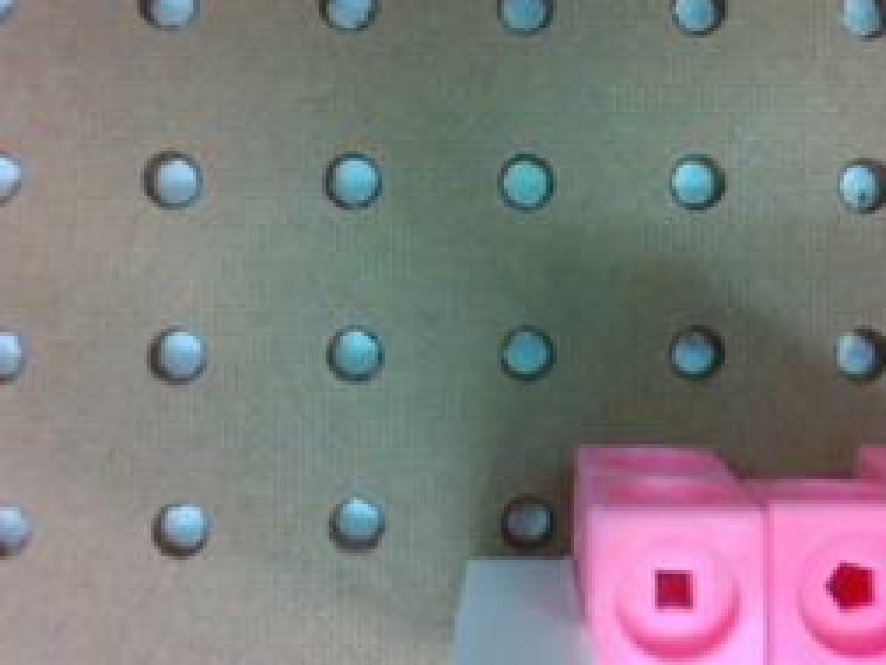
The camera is 0.16 meters above the table.
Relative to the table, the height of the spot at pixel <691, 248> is 0.00 meters.
